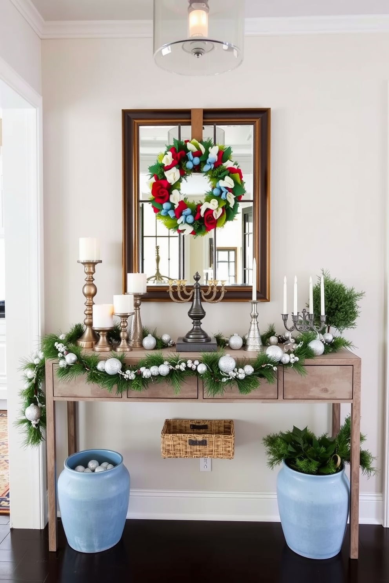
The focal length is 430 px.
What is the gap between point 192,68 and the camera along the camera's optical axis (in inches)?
60.4

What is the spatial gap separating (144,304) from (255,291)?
66 cm

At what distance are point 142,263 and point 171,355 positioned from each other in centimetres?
61

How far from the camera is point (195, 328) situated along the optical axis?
2.10 metres

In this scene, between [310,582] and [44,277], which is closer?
[310,582]

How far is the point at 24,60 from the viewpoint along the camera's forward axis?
2.07 meters

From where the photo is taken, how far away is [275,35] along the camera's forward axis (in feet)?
7.36

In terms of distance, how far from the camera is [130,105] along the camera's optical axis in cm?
229

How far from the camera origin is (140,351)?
2072mm

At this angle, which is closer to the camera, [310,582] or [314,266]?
[310,582]

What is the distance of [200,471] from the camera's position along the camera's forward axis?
236cm

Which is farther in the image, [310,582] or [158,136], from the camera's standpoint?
[158,136]

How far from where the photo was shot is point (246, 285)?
2.29 m

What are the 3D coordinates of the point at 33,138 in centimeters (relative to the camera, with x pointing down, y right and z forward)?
(-79, -83, 221)

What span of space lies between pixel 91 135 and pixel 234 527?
2.24 m

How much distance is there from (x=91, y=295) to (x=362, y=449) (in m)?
1.66

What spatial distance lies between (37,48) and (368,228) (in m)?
1.98

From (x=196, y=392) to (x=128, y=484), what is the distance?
61cm

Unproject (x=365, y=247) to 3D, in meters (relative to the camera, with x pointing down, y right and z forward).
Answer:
(-0.23, 0.91, 2.28)

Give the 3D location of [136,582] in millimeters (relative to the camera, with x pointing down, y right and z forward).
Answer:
(1264, -252, 1854)

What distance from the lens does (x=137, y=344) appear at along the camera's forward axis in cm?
215
